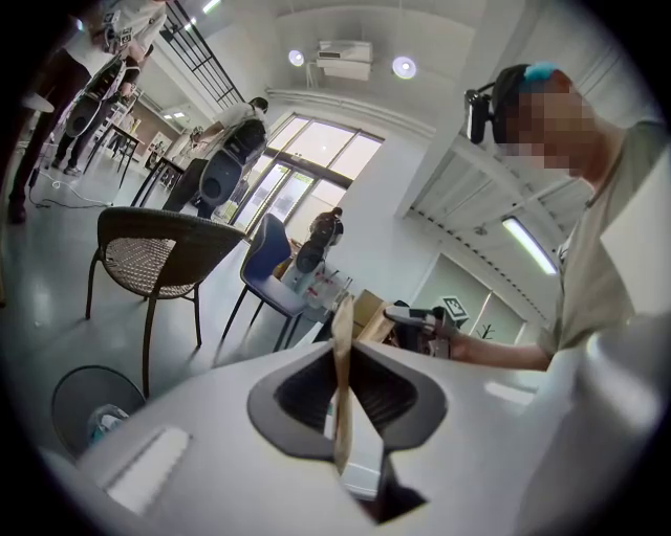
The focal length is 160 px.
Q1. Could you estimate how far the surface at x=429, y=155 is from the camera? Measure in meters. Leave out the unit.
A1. 1.39

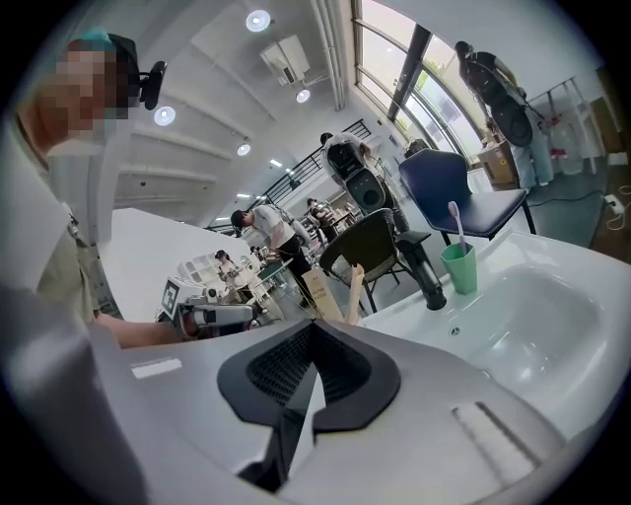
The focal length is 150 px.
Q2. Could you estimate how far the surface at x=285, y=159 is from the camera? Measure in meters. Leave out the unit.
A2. 5.31

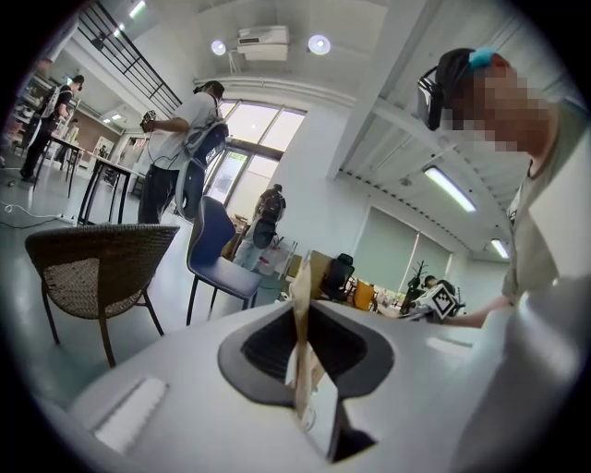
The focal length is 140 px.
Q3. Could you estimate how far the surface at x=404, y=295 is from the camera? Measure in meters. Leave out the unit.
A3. 3.01

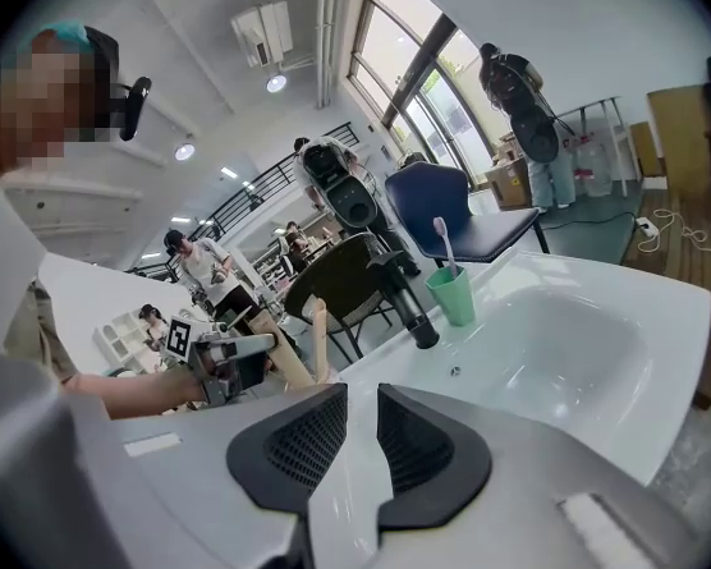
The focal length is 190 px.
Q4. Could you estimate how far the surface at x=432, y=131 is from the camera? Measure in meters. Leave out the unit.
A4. 3.14

